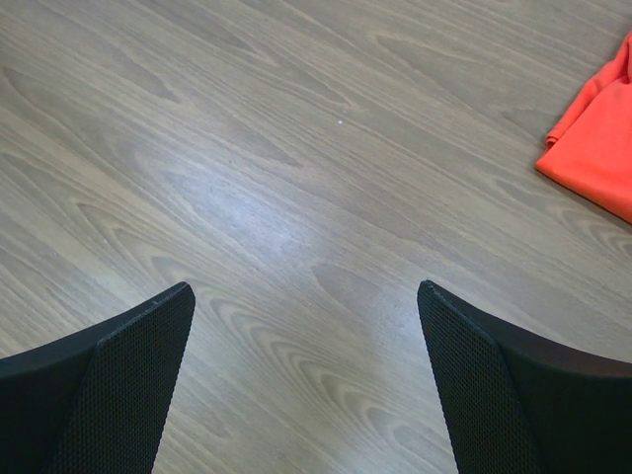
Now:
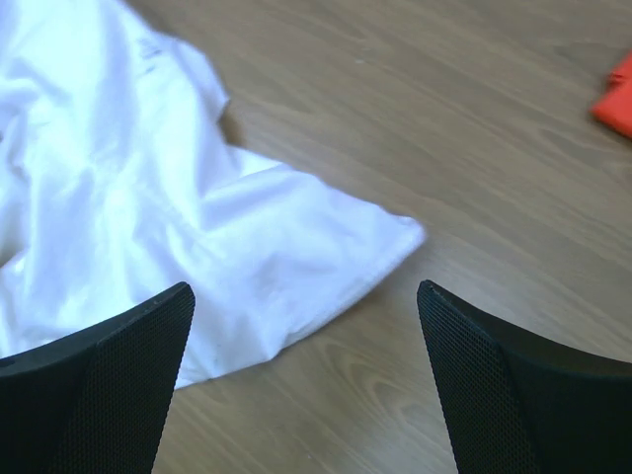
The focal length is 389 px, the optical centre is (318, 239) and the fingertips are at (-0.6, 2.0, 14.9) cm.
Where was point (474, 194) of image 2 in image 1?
[444, 235]
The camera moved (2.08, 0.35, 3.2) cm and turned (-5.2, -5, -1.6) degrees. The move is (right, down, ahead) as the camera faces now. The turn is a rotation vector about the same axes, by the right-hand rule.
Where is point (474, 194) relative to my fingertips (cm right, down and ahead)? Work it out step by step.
Same point in image 1: (444, 235)
Lens distortion: small
Corrected for the turn = (444, 235) rotated by (5.2, 5, 1.6) degrees = (484, 203)
Disparity in x = 484 − 474 = 10 px
Pixels from centre = 484 − 318 = 166 px
Depth = (focal length × move right − pixels from centre × move ahead) / disparity = (389 × 2.08 − 166 × 3.2) / 10 = (809.12 − 531.2) / 10 = 277.92 / 10 = 27.8 cm
Right of the camera = (x − centre x) × depth / focal length = (474 − 318) × 27.8 / 389 = 11.1 cm
Down from the camera = (y − centre y) × depth / focal length = (194 − 239) × 27.8 / 389 = -3.2 cm
Offset = (right, down, depth) − fingertips = (11.1, -3.2, 27.8) − (-0.6, 2.0, 14.9) = (11.7, -5.2, 12.9) cm
Is that point where the fingertips would close? no
